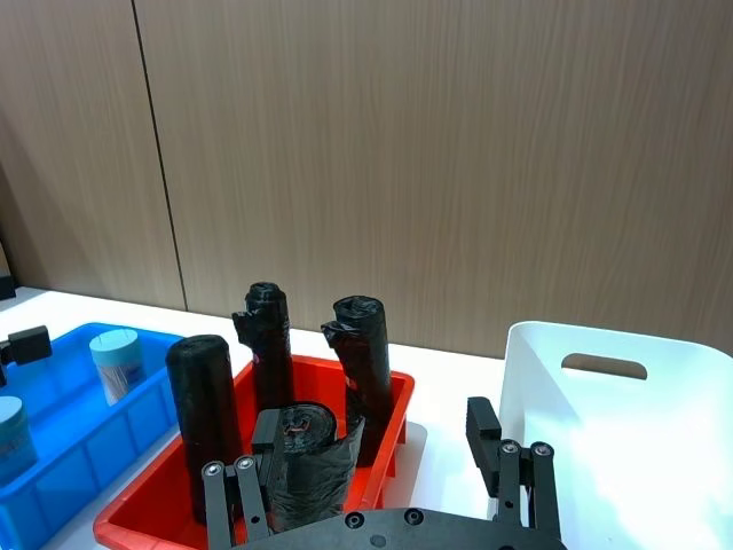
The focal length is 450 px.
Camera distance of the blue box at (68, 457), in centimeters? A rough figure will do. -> 37 centimeters.
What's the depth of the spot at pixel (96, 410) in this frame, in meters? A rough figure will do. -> 0.52 meters.
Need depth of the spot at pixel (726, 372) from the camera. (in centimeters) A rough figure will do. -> 40 centimeters.
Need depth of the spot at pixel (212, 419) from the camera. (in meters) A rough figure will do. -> 0.34 meters.
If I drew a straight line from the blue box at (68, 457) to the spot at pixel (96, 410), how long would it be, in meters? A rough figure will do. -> 0.16 meters.
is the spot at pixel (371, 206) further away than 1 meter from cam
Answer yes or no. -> No.
